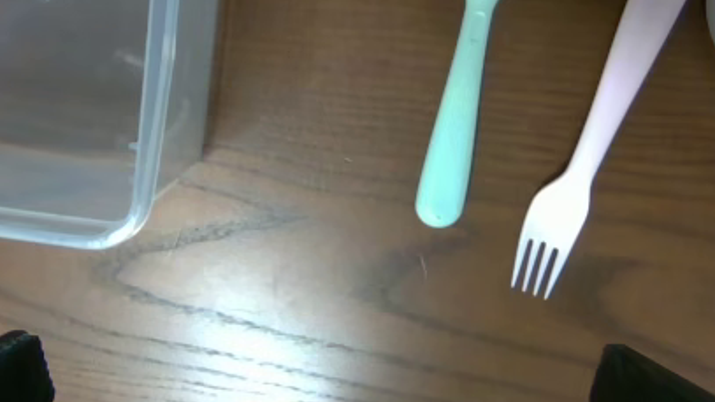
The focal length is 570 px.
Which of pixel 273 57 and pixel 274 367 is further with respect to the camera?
pixel 274 367

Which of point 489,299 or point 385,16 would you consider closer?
point 385,16

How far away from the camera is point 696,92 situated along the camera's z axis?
10.28 inches

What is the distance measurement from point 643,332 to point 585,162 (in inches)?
3.53

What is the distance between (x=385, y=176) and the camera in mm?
273

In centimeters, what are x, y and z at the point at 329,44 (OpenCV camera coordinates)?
(-1.3, -7.3, 26.2)

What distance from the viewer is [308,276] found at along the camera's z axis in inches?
11.20

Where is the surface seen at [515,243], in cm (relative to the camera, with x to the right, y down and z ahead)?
(7.4, 2.0, 27.8)

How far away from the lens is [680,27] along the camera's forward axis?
0.256 m

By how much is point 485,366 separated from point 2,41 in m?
0.288

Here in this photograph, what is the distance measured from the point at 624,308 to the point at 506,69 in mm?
127

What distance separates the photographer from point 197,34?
261 millimetres

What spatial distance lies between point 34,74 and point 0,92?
2.1 cm

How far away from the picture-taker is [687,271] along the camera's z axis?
27.8 cm

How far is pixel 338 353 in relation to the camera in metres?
0.292

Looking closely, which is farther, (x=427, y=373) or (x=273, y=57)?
(x=427, y=373)

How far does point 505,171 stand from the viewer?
0.271 m

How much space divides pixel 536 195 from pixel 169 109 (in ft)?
0.586

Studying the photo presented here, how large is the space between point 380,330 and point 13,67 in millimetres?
225

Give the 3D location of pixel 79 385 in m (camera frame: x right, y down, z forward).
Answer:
(-0.151, 0.100, 0.301)

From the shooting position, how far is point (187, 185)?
0.908 feet
